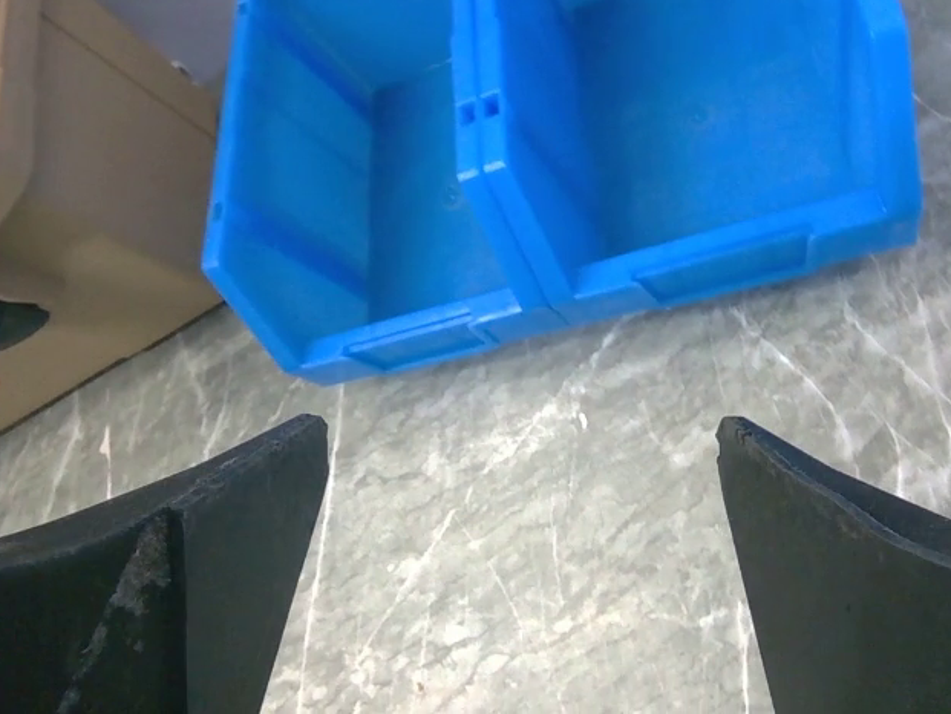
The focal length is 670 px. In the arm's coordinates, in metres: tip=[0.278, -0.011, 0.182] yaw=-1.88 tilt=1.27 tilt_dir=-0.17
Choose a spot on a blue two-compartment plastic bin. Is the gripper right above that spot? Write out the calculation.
Blue two-compartment plastic bin: at (529, 155)
Where the gripper would land: (694, 512)
Error right in the picture ≈ -0.036 m
Error up in the picture ≈ 0.138 m
Picture right, in the arm's axes = (cos(yaw), sin(yaw)) = (cos(-1.88), sin(-1.88)) = (-0.304, -0.953)
Picture up, in the arm's axes = (-sin(yaw), cos(yaw)) = (0.953, -0.304)
Move = error right × picture right + error up × picture up = -0.036 × (-0.304, -0.953) + 0.138 × (0.953, -0.304) = (0.142, -0.008) m
Target = tip + move = (0.278, -0.011) + (0.142, -0.008) = (0.420, -0.019) m
Distance to move = √(0.142² + (-0.008)²) = 0.142 m
Lined up (within 0.02 m)? 0.142 ≥ 0.02, so no
